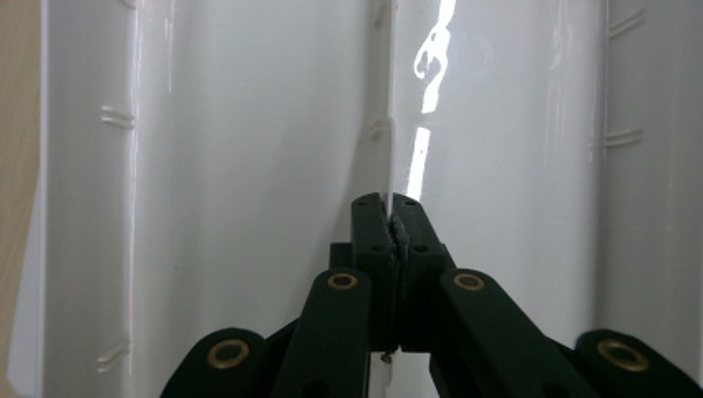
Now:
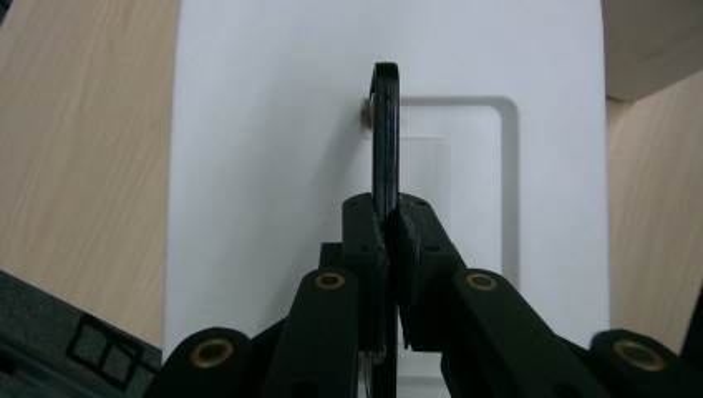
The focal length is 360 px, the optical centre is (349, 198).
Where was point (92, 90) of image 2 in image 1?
out of view
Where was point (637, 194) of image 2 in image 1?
hidden
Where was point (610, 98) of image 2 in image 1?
hidden
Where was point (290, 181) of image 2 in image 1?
[86, 282]
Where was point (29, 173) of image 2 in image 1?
out of view
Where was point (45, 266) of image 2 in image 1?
out of view
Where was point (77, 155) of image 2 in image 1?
out of view
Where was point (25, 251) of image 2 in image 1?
out of view
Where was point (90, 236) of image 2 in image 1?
out of view
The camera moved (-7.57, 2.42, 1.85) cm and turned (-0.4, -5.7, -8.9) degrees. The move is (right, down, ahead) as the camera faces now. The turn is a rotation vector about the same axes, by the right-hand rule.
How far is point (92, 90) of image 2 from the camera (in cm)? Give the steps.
In image 1: out of view, so can't triangulate
Depth ≈ 31.6 cm
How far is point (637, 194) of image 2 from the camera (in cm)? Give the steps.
In image 1: hidden, so can't triangulate
Depth ≈ 25.1 cm
